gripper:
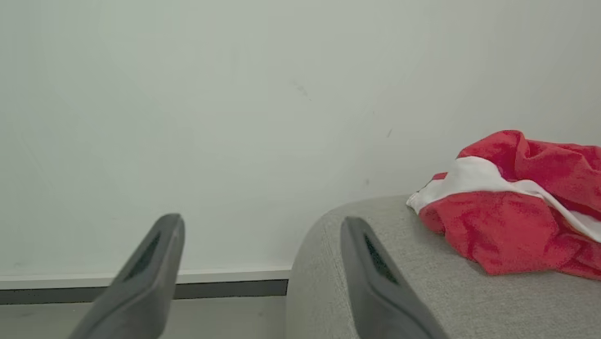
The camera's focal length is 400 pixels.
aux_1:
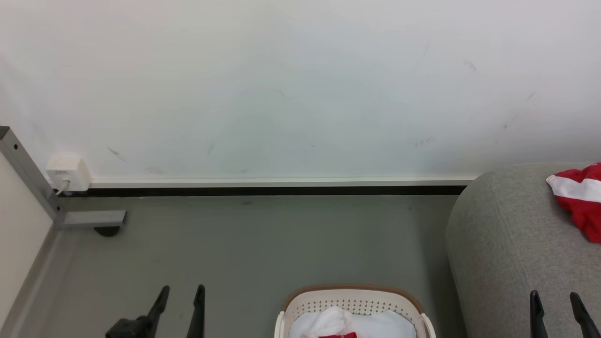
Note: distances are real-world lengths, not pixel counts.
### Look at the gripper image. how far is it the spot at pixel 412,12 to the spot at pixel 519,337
Approx. 522 millimetres.

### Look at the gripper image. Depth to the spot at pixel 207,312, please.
Approx. 780 millimetres.

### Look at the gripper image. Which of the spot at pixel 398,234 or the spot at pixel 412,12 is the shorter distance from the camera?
The spot at pixel 398,234.

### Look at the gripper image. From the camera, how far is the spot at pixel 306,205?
Approx. 761 millimetres.

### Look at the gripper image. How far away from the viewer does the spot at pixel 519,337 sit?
Approx. 275 millimetres.

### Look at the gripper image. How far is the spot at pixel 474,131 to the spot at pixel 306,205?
Approx. 324 millimetres.

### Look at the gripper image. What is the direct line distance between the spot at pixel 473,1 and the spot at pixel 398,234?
Approx. 441 millimetres.

